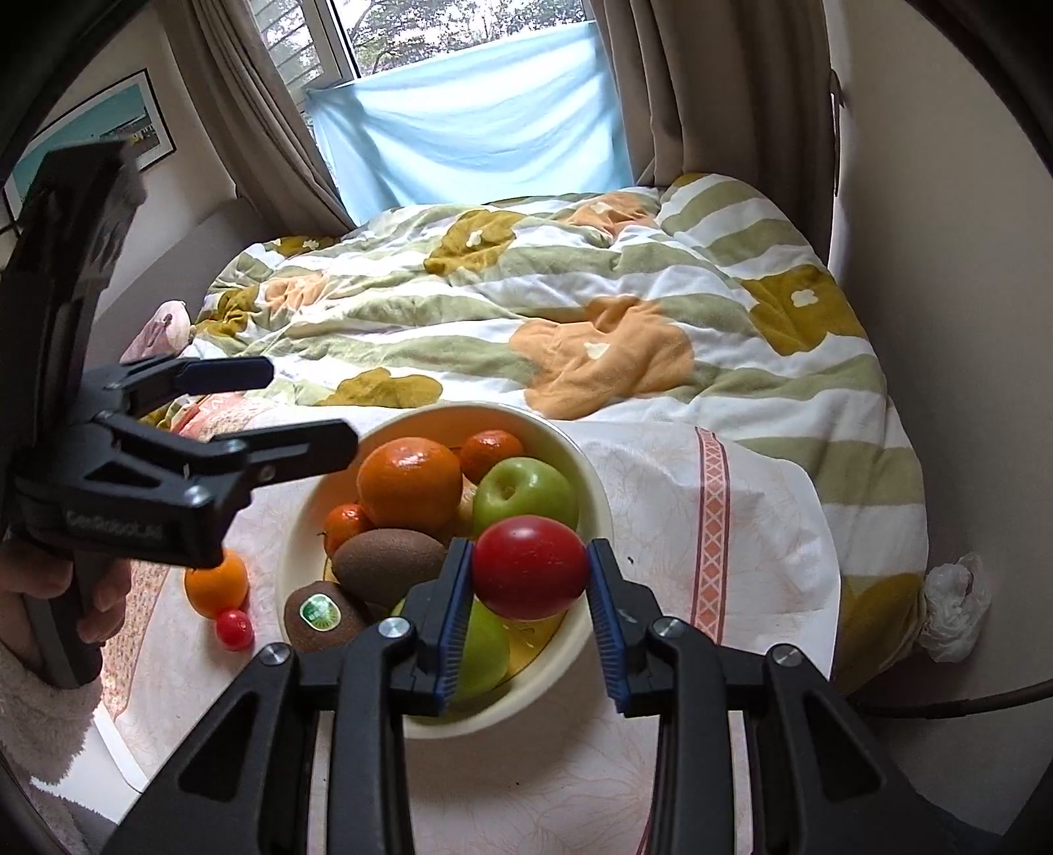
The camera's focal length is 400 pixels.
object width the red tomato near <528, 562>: 3.2 cm.
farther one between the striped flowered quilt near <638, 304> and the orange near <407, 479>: The striped flowered quilt.
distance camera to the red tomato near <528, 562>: 10.3 cm.
